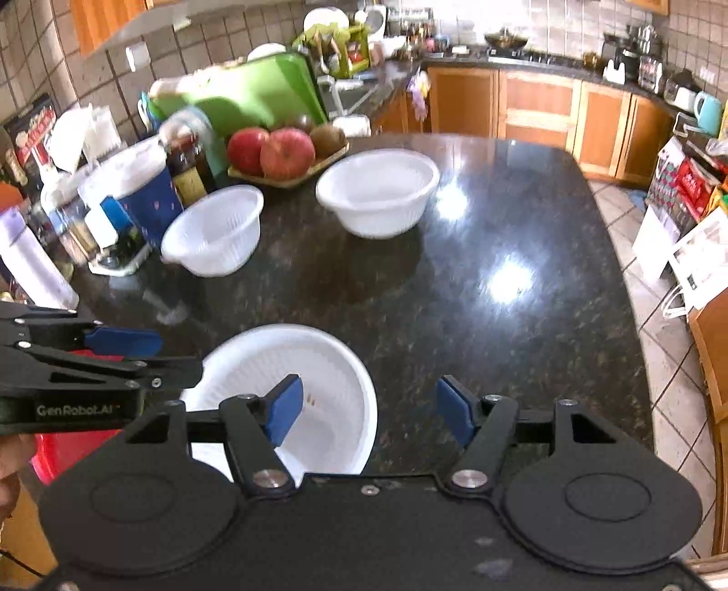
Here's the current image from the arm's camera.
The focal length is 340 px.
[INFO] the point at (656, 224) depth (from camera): 1317 millimeters
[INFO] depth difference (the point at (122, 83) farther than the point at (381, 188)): 264 millimeters
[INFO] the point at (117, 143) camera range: 409 millimeters
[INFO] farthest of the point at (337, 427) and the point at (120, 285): the point at (120, 285)
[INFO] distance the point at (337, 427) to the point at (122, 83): 1132 millimeters
